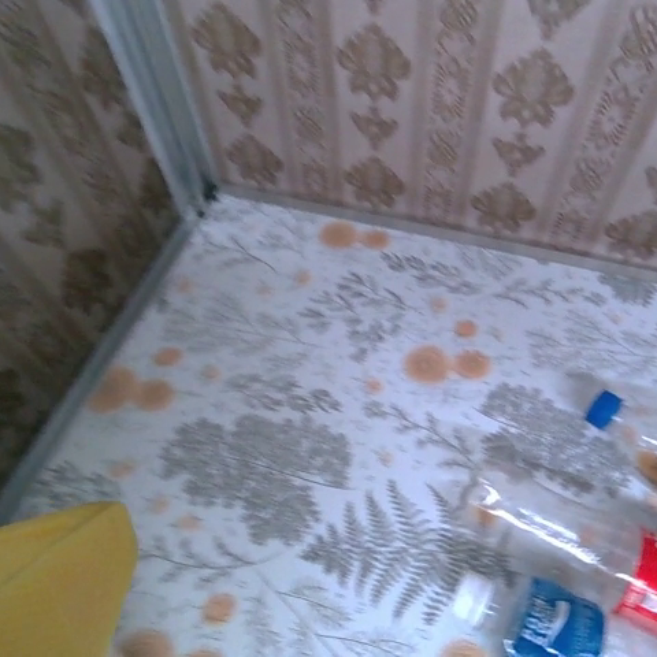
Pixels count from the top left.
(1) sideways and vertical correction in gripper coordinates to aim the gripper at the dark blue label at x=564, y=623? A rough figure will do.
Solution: 10 cm right, 22 cm down
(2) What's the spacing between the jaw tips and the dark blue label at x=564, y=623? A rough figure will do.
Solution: 28 cm
